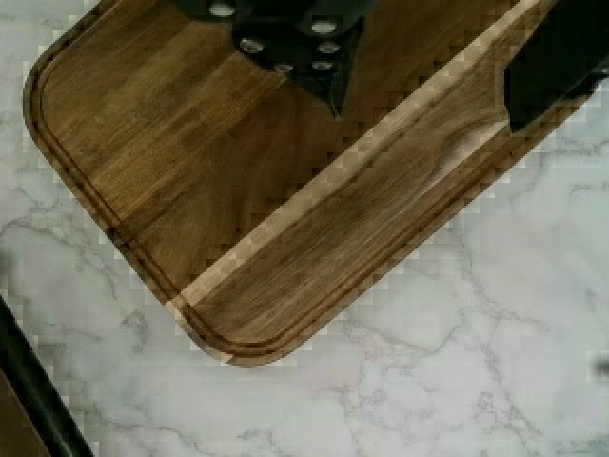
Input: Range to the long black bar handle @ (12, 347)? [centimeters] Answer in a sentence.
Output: The long black bar handle @ (12, 347) lies at roughly 38.2 cm from the camera.
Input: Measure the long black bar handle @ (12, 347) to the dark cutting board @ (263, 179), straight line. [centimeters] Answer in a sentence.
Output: The real-world distance between the long black bar handle @ (12, 347) and the dark cutting board @ (263, 179) is approximately 20.3 cm.
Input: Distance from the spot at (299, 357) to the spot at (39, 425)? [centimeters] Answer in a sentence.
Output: The spot at (299, 357) lies at a distance from the spot at (39, 425) of about 17.9 cm.
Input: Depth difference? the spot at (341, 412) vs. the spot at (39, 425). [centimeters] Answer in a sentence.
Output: The additional distance from the camera to the spot at (341, 412), beyond the spot at (39, 425), is 6.1 cm.
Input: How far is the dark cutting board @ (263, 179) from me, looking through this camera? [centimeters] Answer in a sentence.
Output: From the lens, the dark cutting board @ (263, 179) is about 44.5 cm away.
